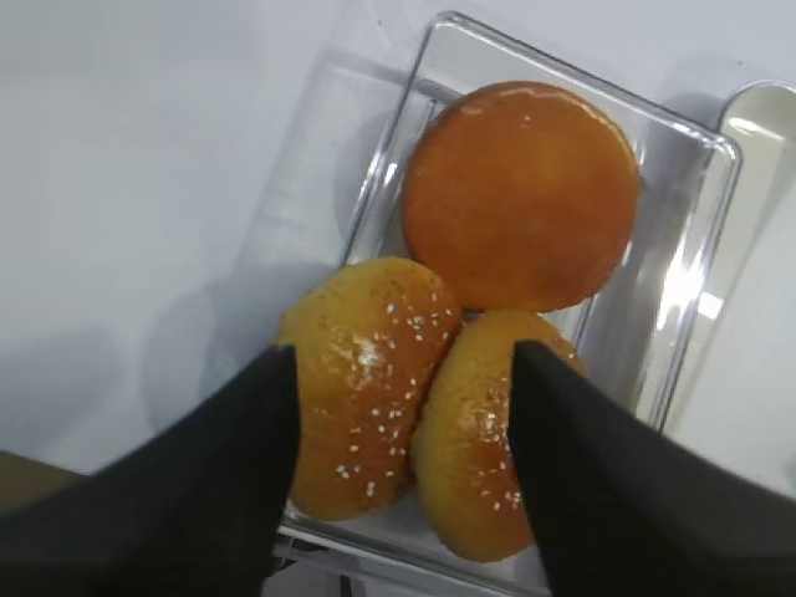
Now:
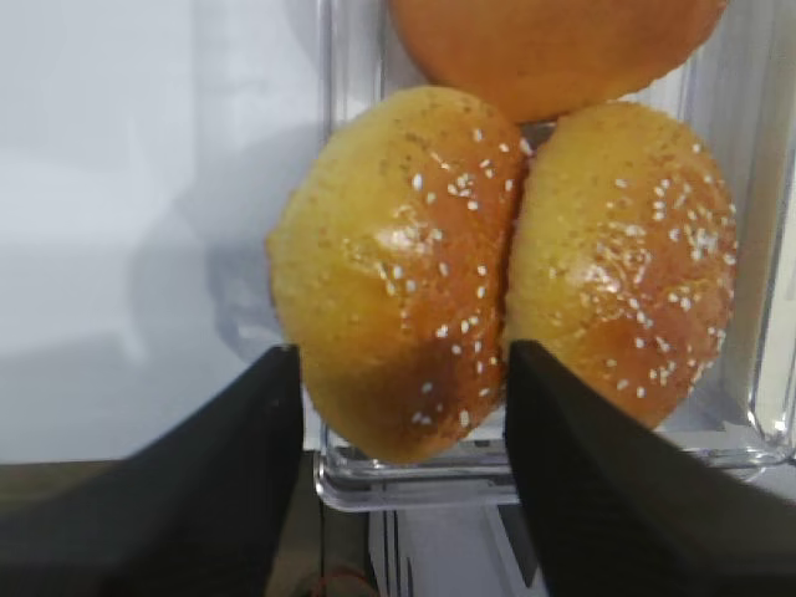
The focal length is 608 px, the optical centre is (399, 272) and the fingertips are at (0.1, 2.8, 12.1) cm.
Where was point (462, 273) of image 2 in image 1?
[400, 376]
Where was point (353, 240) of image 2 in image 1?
[340, 329]
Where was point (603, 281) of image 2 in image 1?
[488, 413]
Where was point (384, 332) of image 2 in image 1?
[340, 396]
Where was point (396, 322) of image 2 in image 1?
[349, 392]
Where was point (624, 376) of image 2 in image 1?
[488, 488]
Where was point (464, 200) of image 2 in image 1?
[414, 332]
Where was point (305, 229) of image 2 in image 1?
[312, 313]
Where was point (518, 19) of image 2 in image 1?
[477, 240]
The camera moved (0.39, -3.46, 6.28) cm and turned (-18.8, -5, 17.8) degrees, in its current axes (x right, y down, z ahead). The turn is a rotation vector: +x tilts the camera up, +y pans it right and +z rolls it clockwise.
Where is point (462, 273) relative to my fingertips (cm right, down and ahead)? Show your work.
Match in image 1: (400, 376)
Lens distortion: small
Without the rotation = (400, 376) rotated by (18.8, 5, -17.8) degrees = (454, 164)
Shift in y = 164 - 273 = -109 px
Pixels from centre = 164 - 272 = -108 px
Depth = (focal length × move down - pixels from centre × move ahead) / shift = (608 × (-3.46) - (-108) × 6.28) / (-109) = (-2103.68 - (-678.24)) / (-109) = -1425.44 / (-109) = 13.1 cm
Right of the camera = (x - centre x) × depth / focal length = (462 - 399) × 13.1 / 608 = 1.4 cm
Down from the camera = (y - centre y) × depth / focal length = (273 - 272) × 13.1 / 608 = 0.0 cm
From the fingertips = (right, down, depth) - fingertips = (1.4, 0.0, 13.1) - (0.1, 2.8, 12.1) = (1.3, -2.8, 1.0) cm
Is that point where the fingertips would close? no
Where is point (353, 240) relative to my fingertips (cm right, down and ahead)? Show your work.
Match in image 1: (340, 329)
Lens distortion: small
Without the rotation = (340, 329) rotated by (18.8, 5, -17.8) degrees = (381, 137)
Shift in y = 137 - 240 = -103 px
Pixels from centre = 137 - 272 = -135 px
Depth = (focal length × move down - pixels from centre × move ahead) / shift = (608 × (-3.46) - (-135) × 6.28) / (-103) = (-2103.68 - (-847.8)) / (-103) = -1255.88 / (-103) = 12.2 cm
Right of the camera = (x - centre x) × depth / focal length = (353 - 399) × 12.2 / 608 = -0.9 cm
Down from the camera = (y - centre y) × depth / focal length = (240 - 272) × 12.2 / 608 = -0.6 cm
From the fingertips = (right, down, depth) - fingertips = (-0.9, -0.6, 12.2) - (0.1, 2.8, 12.1) = (-1.0, -3.4, 0.1) cm
Is that point where the fingertips would close? no
